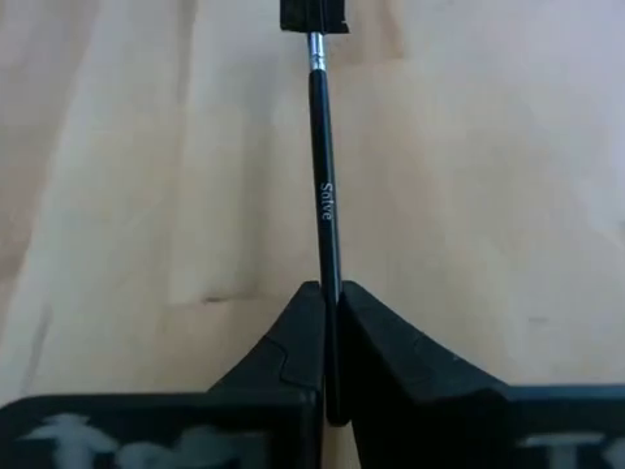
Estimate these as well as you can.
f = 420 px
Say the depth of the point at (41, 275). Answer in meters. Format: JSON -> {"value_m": 0.120}
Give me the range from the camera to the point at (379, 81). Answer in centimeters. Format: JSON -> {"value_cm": 15.7}
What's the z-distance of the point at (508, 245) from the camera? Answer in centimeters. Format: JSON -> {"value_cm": 12.0}
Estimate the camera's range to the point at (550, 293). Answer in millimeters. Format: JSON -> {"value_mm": 112}
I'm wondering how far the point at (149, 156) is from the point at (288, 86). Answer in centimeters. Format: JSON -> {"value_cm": 5.7}
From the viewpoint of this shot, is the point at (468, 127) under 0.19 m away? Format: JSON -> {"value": true}
